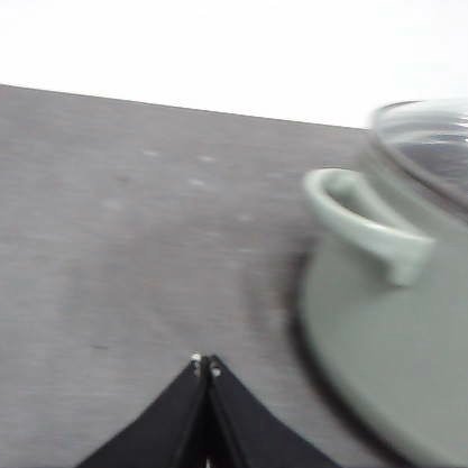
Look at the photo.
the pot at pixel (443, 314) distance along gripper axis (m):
0.079
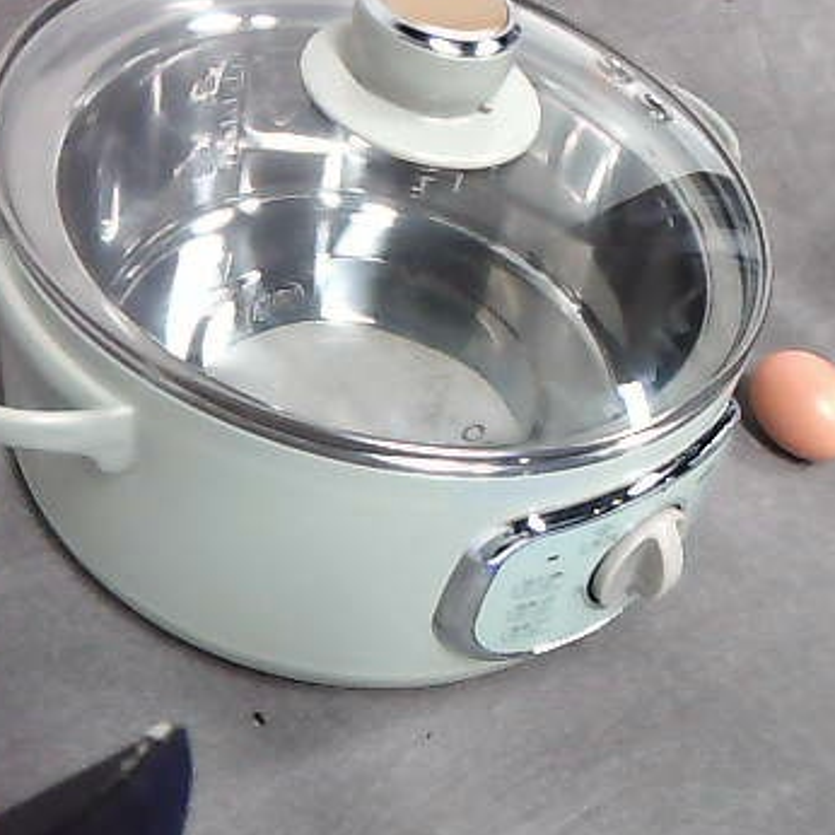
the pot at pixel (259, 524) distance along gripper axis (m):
0.164
